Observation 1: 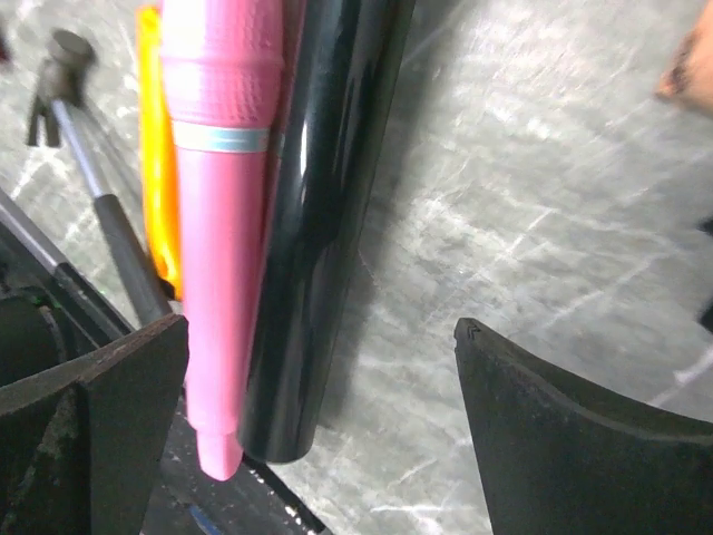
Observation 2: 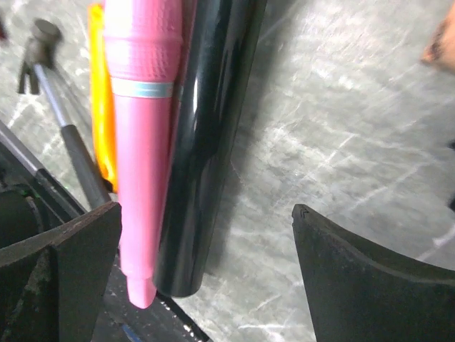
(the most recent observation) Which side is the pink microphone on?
Left

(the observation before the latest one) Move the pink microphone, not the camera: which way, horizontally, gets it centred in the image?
Right

